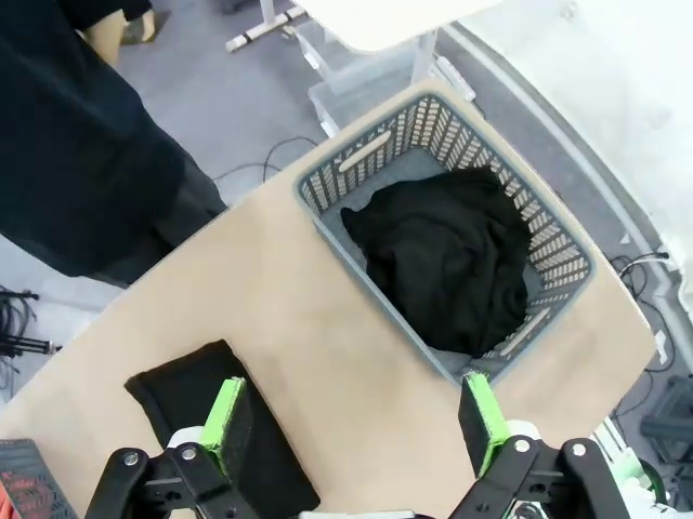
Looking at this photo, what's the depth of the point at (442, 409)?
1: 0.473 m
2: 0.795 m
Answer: 1
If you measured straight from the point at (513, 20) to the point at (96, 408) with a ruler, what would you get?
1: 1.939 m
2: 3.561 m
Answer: 1
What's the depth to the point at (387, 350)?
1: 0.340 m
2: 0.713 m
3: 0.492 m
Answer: 3
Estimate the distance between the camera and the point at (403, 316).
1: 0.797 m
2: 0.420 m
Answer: 2
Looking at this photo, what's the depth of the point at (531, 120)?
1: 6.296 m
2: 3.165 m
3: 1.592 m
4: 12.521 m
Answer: 3
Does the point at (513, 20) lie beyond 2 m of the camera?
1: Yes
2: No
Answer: 2
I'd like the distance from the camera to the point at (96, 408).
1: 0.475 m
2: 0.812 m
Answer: 1
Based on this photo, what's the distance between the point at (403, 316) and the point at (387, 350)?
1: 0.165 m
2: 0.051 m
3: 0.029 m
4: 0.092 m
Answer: 4
